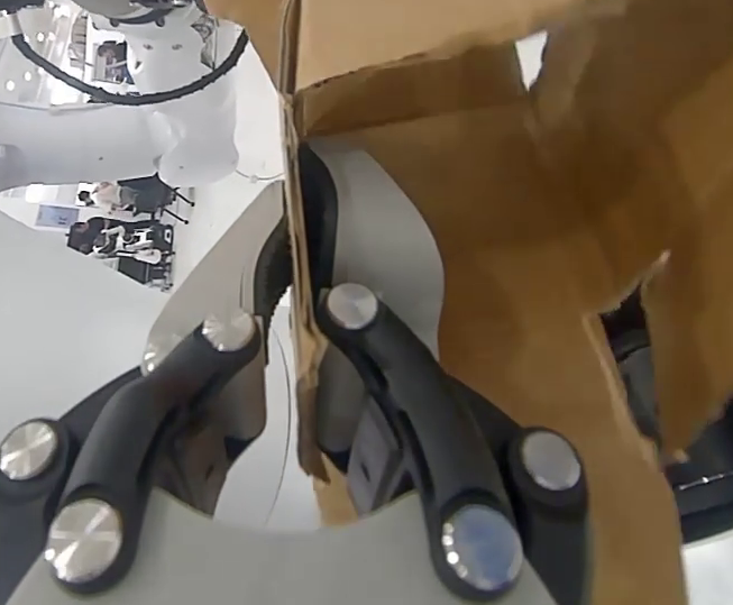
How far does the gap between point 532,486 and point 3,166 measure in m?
0.536

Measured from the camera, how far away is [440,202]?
6.98 inches

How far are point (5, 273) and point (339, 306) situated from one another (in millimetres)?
344

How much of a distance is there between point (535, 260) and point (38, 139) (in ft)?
1.568

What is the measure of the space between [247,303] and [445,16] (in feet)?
0.198

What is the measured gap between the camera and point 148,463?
0.070 m

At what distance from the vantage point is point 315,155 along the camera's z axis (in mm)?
112

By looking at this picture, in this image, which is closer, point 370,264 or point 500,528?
point 500,528

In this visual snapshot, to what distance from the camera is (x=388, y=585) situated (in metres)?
0.063

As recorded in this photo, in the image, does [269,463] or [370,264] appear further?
[269,463]

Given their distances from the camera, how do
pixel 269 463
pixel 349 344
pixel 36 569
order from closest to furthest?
1. pixel 36 569
2. pixel 349 344
3. pixel 269 463

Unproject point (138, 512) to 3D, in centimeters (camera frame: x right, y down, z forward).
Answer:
(-2.6, 2.4, 6.5)

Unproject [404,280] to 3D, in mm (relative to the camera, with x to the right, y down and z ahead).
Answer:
(8, -4, 102)

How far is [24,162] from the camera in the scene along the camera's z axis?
1.513ft

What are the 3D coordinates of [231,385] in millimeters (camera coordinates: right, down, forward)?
(-19, 12, 83)

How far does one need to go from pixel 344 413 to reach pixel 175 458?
28 millimetres

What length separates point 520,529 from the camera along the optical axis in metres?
0.074

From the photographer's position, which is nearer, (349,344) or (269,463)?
(349,344)

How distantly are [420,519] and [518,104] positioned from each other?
0.149m

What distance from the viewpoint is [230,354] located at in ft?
0.276

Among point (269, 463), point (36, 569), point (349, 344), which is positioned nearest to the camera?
point (36, 569)

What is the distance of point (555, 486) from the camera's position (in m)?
0.076

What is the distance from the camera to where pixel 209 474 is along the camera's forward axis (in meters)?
0.089
